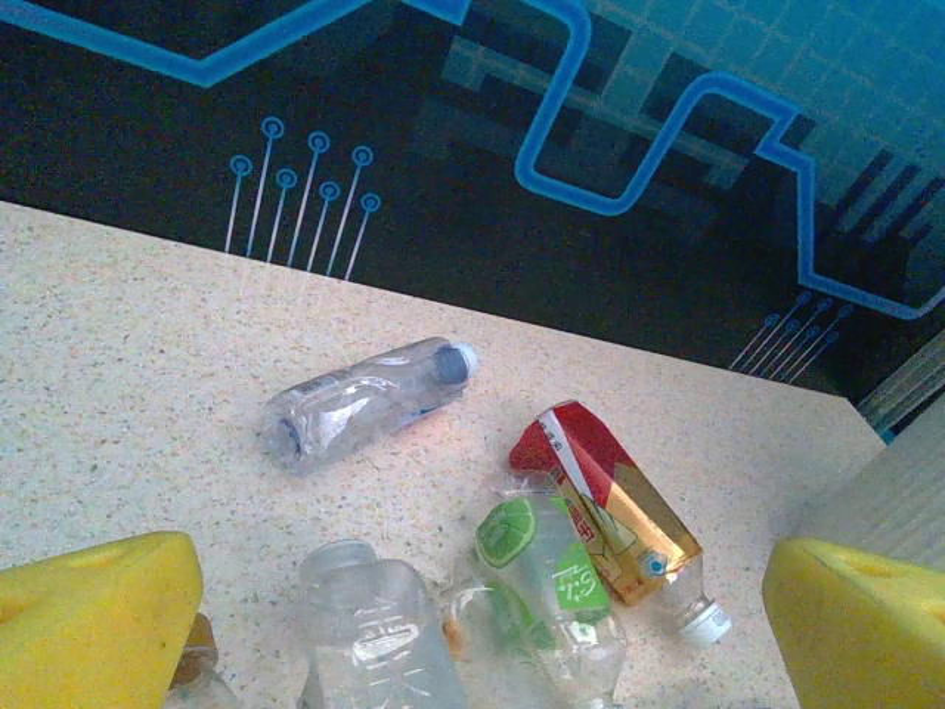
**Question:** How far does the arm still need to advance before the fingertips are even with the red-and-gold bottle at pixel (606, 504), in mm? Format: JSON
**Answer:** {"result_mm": 233}

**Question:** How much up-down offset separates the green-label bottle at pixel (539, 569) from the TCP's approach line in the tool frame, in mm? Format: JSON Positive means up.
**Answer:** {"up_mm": -186}

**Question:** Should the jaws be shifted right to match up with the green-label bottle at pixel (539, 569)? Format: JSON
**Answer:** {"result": true}

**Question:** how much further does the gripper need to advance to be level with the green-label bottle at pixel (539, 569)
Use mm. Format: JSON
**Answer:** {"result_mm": 169}

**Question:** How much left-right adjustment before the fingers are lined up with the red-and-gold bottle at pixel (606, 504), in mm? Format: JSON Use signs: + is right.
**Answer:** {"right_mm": 84}

